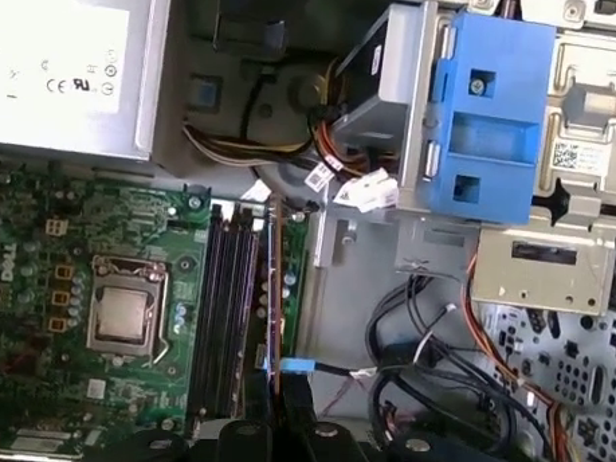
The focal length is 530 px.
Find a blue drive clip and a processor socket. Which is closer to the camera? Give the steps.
Blue drive clip: pixel (490, 90), depth ~ 21.5 cm
Processor socket: pixel (129, 286), depth ~ 36.4 cm
Comparison: 21.5 < 36.4
Answer: blue drive clip
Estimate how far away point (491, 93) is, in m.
0.214
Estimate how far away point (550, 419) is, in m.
0.264
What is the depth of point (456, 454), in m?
0.101
